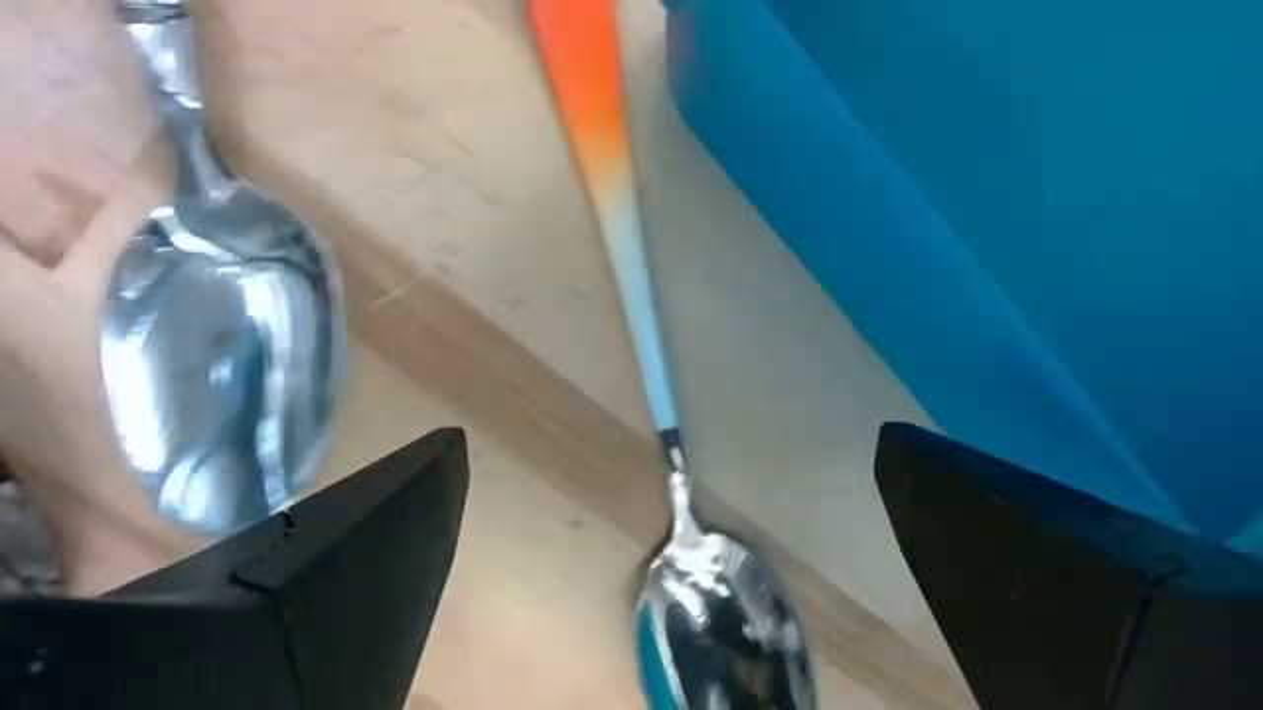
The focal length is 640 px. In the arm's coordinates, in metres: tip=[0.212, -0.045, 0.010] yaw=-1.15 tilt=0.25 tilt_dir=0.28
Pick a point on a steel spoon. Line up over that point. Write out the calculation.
Steel spoon: at (222, 322)
Going straight down, the gripper lands at: (674, 428)
Error right in the picture ≈ -0.079 m
Error up in the picture ≈ 0.023 m
Picture right, in the arm's axes = (cos(yaw), sin(yaw)) = (cos(-1.15), sin(-1.15)) = (0.408, -0.913)
Picture up, in the arm's axes = (-sin(yaw), cos(yaw)) = (0.913, 0.408)
Move = error right · picture right + error up · picture up = -0.079 · (0.408, -0.913) + 0.023 · (0.913, 0.408) = (-0.011, 0.082) m
New position = tip + move = (0.212, -0.045) + (-0.011, 0.082) = (0.201, 0.037) m
Length of the move = √((-0.011)² + 0.082²) = 0.083 m
Lined up already (within 0.02 m)? 0.083 ≥ 0.02, so no
